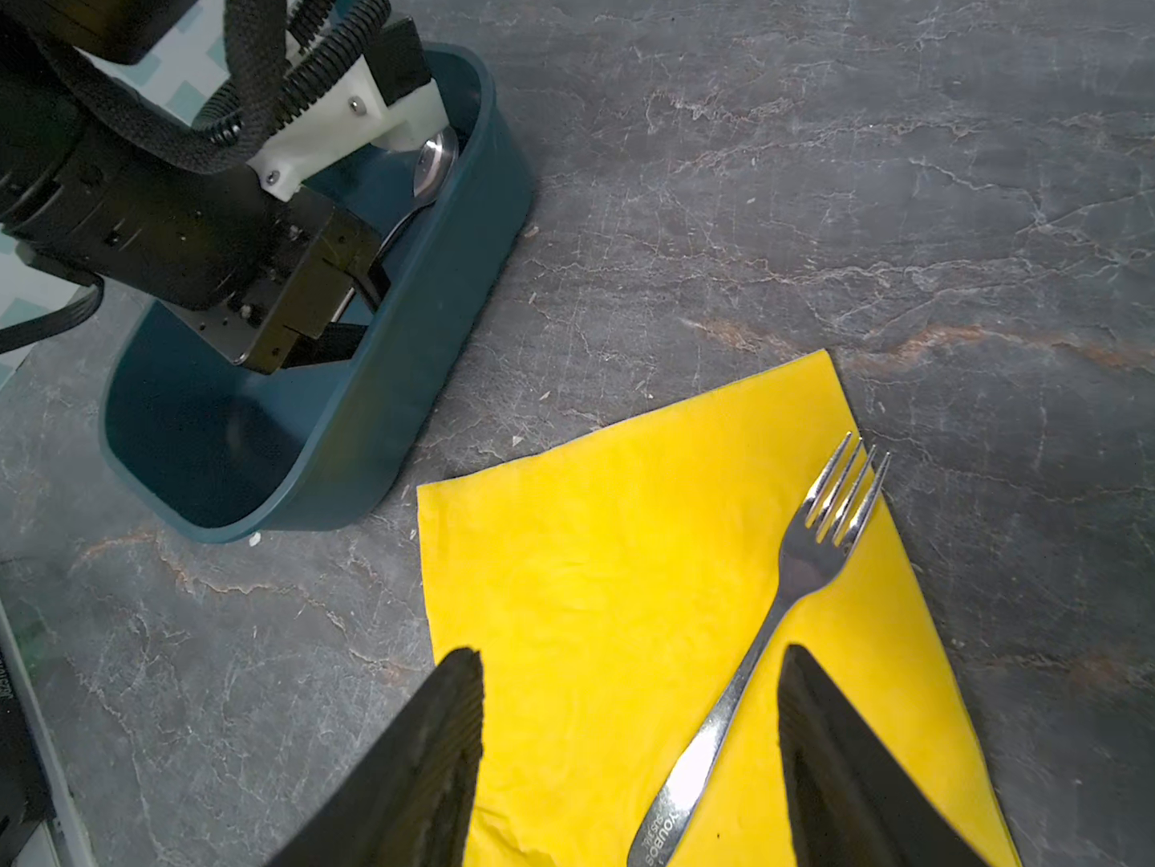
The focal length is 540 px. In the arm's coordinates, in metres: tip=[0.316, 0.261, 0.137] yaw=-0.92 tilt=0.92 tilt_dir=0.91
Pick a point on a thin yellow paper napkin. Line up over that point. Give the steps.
Thin yellow paper napkin: pixel (601, 551)
Going straight down, the gripper lands at: (730, 654)
Offset right in the image ≈ -0.052 m
Offset up in the image ≈ 0.037 m
Image right, in the arm's axes = (cos(yaw), sin(yaw)) = (cos(-0.92), sin(-0.92)) = (0.606, -0.796)
Image up, in the arm's axes = (-sin(yaw), cos(yaw)) = (0.796, 0.606)
Move = offset right × image right + offset up × image up = -0.052 × (0.606, -0.796) + 0.037 × (0.796, 0.606) = (-0.002, 0.064) m
Goal = tip + move = (0.316, 0.261) + (-0.002, 0.064) = (0.314, 0.325) m
Length of the move = √((-0.002)² + 0.064²) = 0.064 m
Lined up before moving (within 0.02 m)? 0.064 ≥ 0.02, so no
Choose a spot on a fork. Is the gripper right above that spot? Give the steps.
Fork: pixel (820, 541)
Going straight down, the gripper lands at: (730, 654)
Offset right in the image ≈ 0.037 m
Offset up in the image ≈ 0.036 m
Image right, in the arm's axes = (cos(yaw), sin(yaw)) = (cos(-0.92), sin(-0.92)) = (0.606, -0.796)
Image up, in the arm's axes = (-sin(yaw), cos(yaw)) = (0.796, 0.606)
Move = offset right × image right + offset up × image up = 0.037 × (0.606, -0.796) + 0.036 × (0.796, 0.606) = (0.051, -0.008) m
Goal = tip + move = (0.316, 0.261) + (0.051, -0.008) = (0.367, 0.253) m
Length of the move = √(0.051² + (-0.008)²) = 0.052 m
Lined up (within 0.02 m)? 0.052 ≥ 0.02, so no
